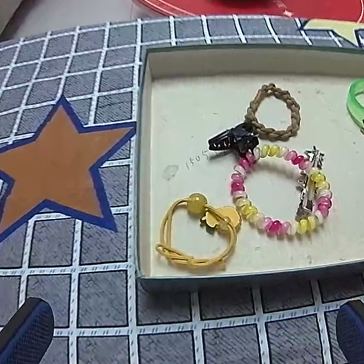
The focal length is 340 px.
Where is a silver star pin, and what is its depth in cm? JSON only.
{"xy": [310, 185], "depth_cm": 22.8}
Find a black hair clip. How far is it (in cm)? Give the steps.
Location: (234, 142)
Edge pixels: (214, 151), (255, 133)
Size in the image = sqrt((255 - 214)^2 + (151 - 133)^2) = 45 px
Physical size: about 3.4 cm
Distance from the camera = focal length * physical size / size in the image = 340 * 3.4 / 45 = 25.7 cm
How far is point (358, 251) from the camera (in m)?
0.213
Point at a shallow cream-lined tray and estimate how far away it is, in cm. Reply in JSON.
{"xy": [299, 272], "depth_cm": 17.9}
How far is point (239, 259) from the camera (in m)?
0.214
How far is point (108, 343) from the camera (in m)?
0.191
